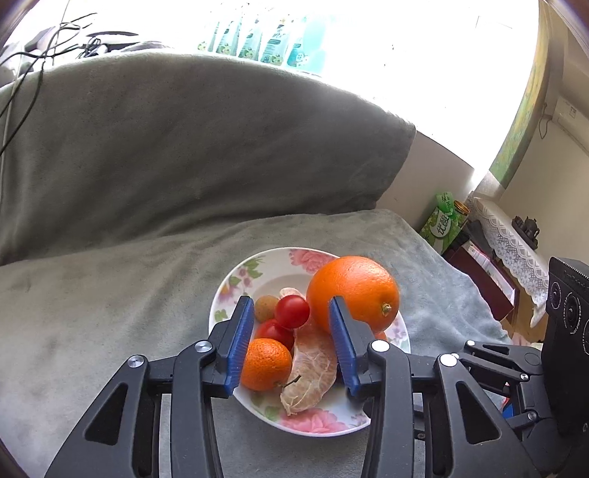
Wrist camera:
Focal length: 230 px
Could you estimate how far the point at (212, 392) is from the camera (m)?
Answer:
0.06 m
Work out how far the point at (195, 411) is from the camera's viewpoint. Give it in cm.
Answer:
5 cm
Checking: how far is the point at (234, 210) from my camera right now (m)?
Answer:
0.30 m
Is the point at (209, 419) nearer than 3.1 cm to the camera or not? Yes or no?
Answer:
no
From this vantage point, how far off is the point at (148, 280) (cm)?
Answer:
19 cm
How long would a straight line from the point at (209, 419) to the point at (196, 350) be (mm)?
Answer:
30 mm
